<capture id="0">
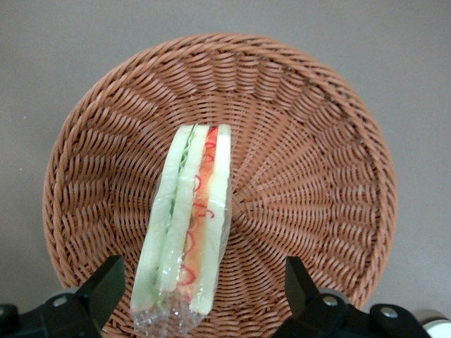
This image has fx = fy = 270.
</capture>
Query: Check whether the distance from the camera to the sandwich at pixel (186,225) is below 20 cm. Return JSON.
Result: {"answer": true}
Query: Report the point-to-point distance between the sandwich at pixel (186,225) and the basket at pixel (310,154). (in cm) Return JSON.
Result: {"answer_cm": 15.2}
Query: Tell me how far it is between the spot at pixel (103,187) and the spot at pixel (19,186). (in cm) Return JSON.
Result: {"answer_cm": 8.7}
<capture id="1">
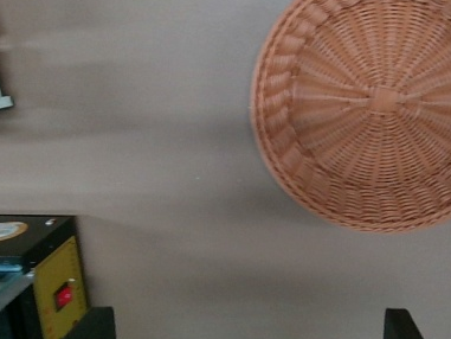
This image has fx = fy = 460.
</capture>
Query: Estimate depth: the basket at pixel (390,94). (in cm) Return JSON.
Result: {"answer_cm": 50.6}
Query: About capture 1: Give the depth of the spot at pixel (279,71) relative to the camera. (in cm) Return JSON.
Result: {"answer_cm": 50.3}
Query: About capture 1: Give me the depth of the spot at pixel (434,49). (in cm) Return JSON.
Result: {"answer_cm": 48.1}
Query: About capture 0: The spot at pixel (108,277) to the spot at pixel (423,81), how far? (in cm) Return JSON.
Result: {"answer_cm": 33.4}
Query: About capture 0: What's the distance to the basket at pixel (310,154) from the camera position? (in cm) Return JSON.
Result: {"answer_cm": 26.7}
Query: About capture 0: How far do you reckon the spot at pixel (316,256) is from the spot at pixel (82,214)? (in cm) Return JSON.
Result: {"answer_cm": 22.7}
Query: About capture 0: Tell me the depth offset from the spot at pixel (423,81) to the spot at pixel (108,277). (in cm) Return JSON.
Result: {"answer_cm": -15.4}
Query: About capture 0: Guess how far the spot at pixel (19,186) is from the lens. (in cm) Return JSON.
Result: {"answer_cm": 27.0}
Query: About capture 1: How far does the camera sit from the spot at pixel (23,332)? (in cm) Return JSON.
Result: {"answer_cm": 54.5}
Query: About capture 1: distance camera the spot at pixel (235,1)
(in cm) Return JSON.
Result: {"answer_cm": 52.6}
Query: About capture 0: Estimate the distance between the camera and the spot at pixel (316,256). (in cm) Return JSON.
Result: {"answer_cm": 27.6}
